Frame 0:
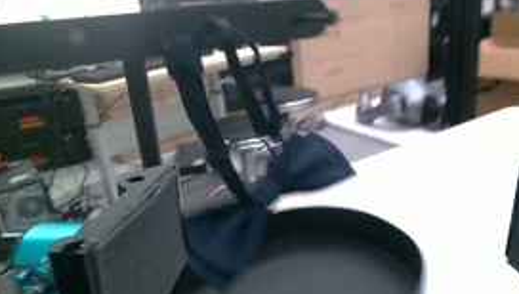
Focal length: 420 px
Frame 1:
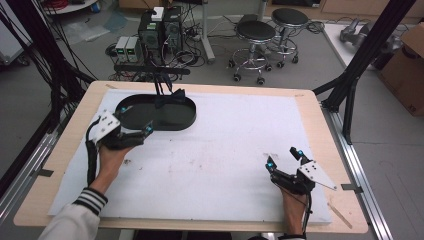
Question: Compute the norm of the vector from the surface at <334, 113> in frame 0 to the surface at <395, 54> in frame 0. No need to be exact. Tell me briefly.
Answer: ~80 centimetres

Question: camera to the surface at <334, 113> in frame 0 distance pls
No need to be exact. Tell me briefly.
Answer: The depth is 309 centimetres.

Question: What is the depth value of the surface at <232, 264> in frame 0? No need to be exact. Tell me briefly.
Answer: 25 centimetres from the camera.

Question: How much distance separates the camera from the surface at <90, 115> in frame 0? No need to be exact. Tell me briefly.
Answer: Roughly 169 centimetres.

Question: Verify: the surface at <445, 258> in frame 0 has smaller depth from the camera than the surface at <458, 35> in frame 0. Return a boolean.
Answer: True

